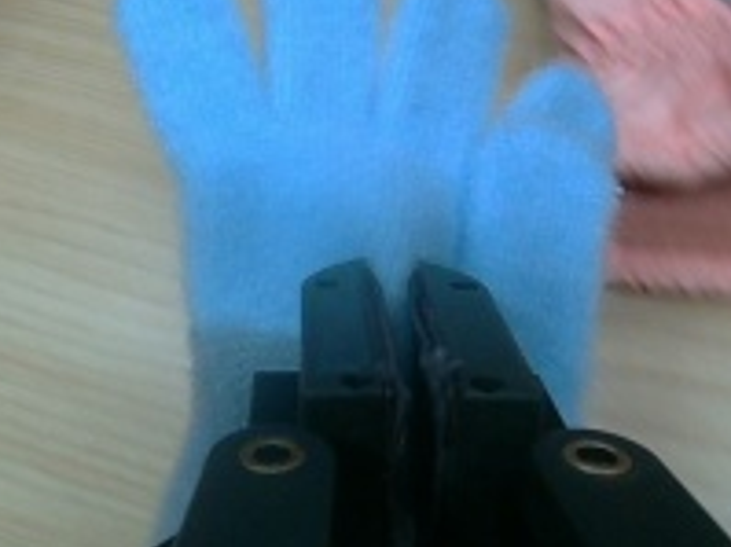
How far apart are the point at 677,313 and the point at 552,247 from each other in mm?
77

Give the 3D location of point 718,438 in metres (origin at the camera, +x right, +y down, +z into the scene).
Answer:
(0.082, 0.039, 0.191)

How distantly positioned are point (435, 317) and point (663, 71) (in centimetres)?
13.3

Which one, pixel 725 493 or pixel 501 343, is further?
pixel 725 493

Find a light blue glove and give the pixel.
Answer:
(358,133)

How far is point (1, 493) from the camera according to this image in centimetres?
19.6

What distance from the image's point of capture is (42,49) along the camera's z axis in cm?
28.6

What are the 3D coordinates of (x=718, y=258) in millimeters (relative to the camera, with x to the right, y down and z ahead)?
(85, -3, 201)

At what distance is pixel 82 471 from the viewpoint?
7.78 inches

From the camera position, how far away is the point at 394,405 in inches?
3.07

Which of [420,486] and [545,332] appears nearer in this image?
[420,486]

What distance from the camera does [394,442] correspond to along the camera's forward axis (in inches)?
3.13

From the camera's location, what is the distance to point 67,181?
0.823 feet

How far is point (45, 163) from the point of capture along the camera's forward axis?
25.6 centimetres

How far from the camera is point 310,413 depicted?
0.252ft

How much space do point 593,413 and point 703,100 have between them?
0.251 feet

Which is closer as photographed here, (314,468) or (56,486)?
(314,468)
